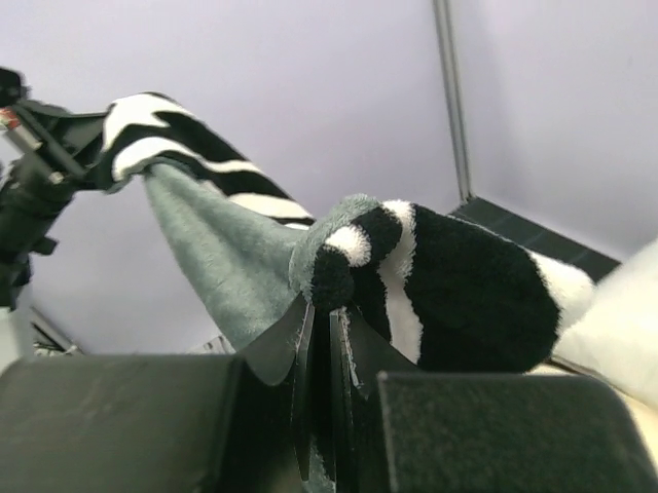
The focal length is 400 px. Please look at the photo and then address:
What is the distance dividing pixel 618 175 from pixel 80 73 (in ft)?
3.094

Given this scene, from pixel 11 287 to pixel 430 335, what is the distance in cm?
48.2

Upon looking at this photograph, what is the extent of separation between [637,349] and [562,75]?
0.484 metres

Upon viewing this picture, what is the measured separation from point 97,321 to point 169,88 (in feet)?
1.685

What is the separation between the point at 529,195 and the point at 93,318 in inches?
40.02

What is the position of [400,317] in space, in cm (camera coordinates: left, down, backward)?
(-2.5, 2.5, -14.2)

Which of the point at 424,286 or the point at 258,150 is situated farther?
the point at 258,150

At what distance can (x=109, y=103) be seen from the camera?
2.230 feet

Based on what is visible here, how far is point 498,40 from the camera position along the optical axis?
0.789m

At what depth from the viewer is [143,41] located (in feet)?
2.172

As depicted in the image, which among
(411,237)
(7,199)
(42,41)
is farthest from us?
(42,41)

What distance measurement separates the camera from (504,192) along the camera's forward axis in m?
1.012

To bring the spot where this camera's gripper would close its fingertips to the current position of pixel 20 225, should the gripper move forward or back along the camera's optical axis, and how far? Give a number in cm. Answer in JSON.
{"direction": "forward", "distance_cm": 26.0}

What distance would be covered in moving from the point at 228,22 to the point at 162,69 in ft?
0.465

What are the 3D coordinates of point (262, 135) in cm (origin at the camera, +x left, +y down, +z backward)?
(13.8, -22.6, -81.9)

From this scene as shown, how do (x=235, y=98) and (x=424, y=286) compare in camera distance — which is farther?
(x=235, y=98)

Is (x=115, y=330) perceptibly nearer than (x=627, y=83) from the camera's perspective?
No

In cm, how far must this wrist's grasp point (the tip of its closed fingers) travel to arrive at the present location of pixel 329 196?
82.0

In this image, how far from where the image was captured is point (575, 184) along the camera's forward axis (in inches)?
32.11

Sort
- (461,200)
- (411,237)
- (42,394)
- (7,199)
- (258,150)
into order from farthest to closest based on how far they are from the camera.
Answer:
1. (461,200)
2. (258,150)
3. (7,199)
4. (411,237)
5. (42,394)

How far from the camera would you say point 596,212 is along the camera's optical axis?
2.651ft

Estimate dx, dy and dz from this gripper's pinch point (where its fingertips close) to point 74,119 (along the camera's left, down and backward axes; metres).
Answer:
(0.246, -0.141, -0.237)

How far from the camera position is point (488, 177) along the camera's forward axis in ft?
3.382

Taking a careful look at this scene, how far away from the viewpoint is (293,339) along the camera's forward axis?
9.2 centimetres

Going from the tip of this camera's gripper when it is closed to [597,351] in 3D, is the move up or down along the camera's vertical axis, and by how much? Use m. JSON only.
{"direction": "down", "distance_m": 0.127}

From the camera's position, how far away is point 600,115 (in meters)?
0.694

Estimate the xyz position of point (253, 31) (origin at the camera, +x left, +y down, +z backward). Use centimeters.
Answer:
(13.9, -38.9, -72.3)
